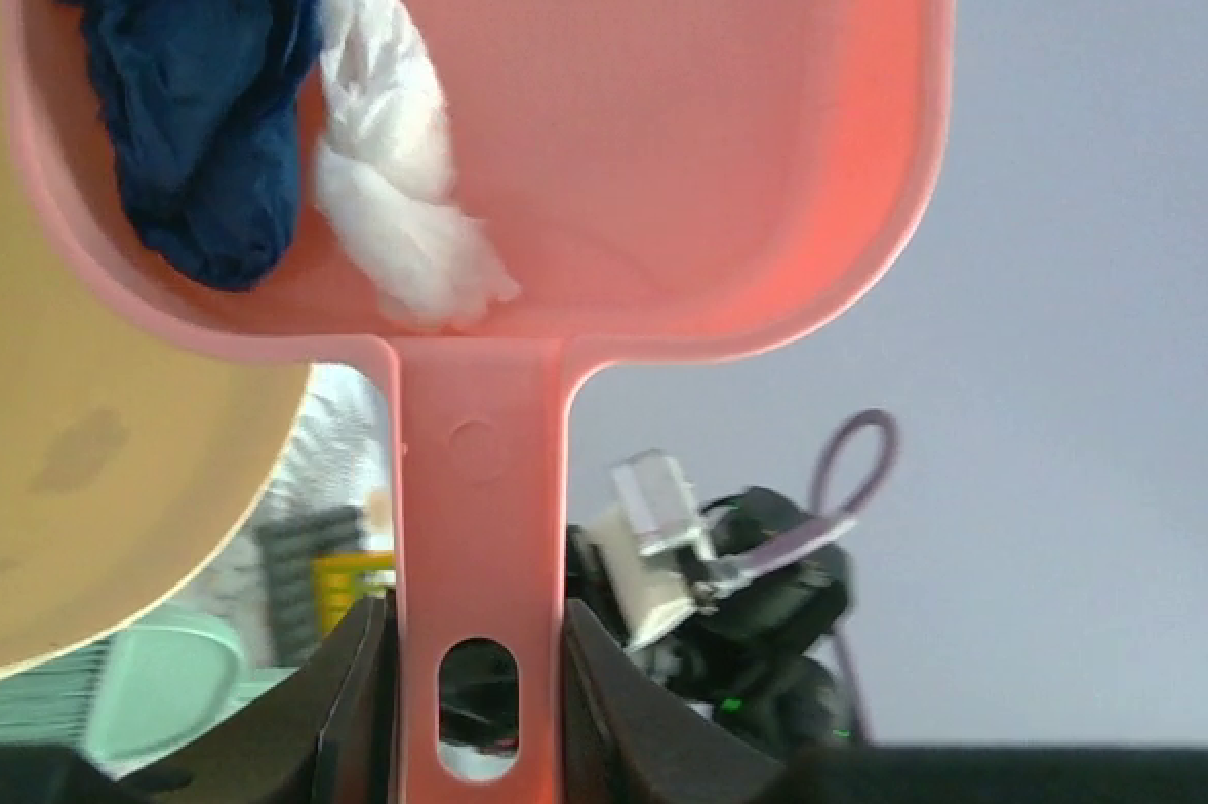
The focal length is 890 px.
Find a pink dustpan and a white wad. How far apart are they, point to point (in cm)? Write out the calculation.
Pink dustpan: pixel (683, 177), depth ≈ 15.1 cm
White wad: pixel (409, 177), depth ≈ 14.6 cm
Gap across the image ≈ 4.7 cm
Depth gap = 15.1 − 14.6 = 0.5 cm
Distance = √(gap across the image² + depth gap²) = √(4.7² + 0.5²) = 4.7 cm
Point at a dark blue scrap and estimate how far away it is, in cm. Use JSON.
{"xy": [199, 136], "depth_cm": 13.7}
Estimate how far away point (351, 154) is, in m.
0.14
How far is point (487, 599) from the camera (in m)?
0.13
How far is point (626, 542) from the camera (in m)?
0.37
